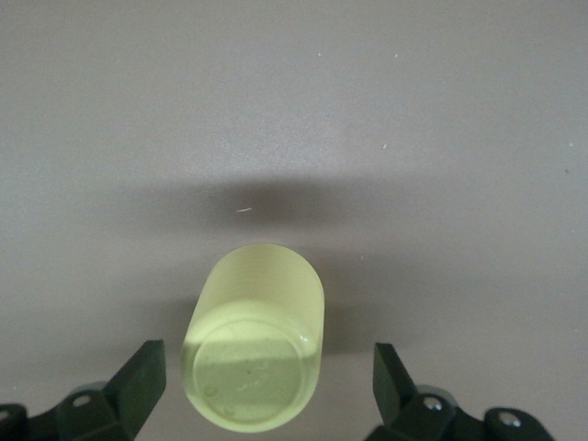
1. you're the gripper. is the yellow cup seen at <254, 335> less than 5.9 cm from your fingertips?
Yes.
